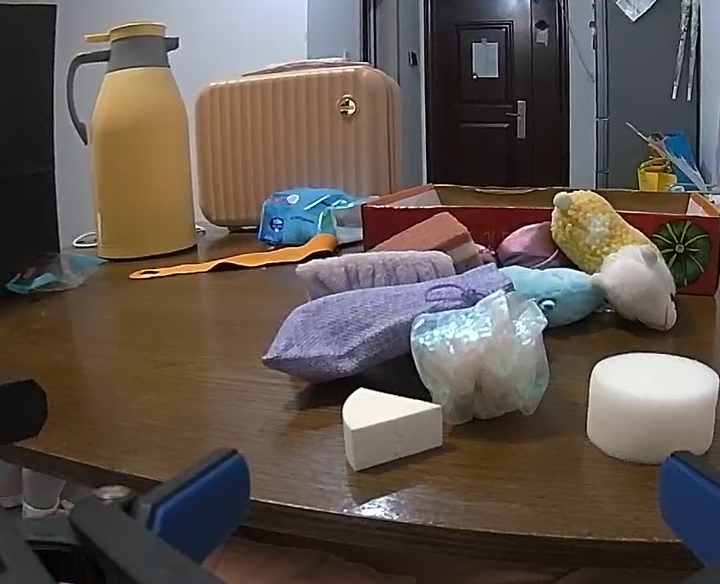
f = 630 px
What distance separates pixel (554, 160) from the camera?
It's about 187.5 in away.
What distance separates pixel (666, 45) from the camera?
It's about 110.7 in away.
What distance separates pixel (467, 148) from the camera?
It's about 195.5 in away.
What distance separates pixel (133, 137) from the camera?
It's about 29.6 in away.
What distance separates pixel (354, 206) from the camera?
It's about 30.6 in away.
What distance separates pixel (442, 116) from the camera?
It's about 195.7 in away.
